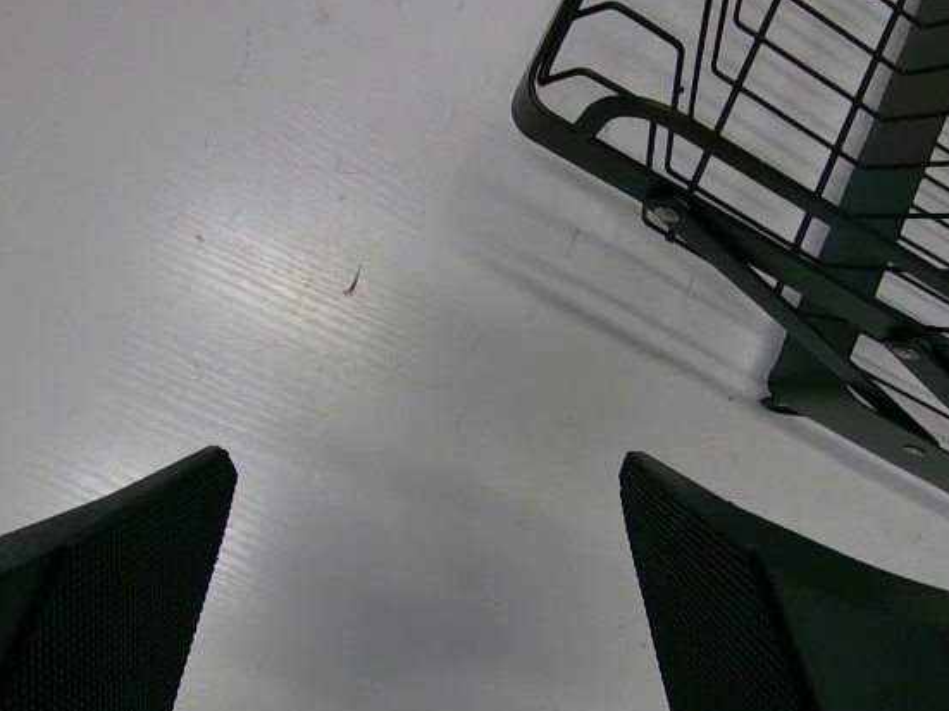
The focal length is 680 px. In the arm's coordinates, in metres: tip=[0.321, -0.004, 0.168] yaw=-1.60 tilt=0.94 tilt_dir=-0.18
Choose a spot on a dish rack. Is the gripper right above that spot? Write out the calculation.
Dish rack: pixel (800, 121)
Spot straight below the gripper: (366, 435)
Error right in the picture ≈ 0.219 m
Error up in the picture ≈ 0.163 m
Picture right, in the arm's axes = (cos(yaw), sin(yaw)) = (cos(-1.60), sin(-1.60)) = (-0.029, -1.000)
Picture up, in the arm's axes = (-sin(yaw), cos(yaw)) = (1.000, -0.029)
Move = error right × picture right + error up × picture up = 0.219 × (-0.029, -1.000) + 0.163 × (1.000, -0.029) = (0.157, -0.224) m
Target = tip + move = (0.321, -0.004) + (0.157, -0.224) = (0.478, -0.228) m
Length of the move = √(0.157² + (-0.224)²) = 0.274 m
Lined up (within 0.02 m)? 0.274 ≥ 0.02, so no
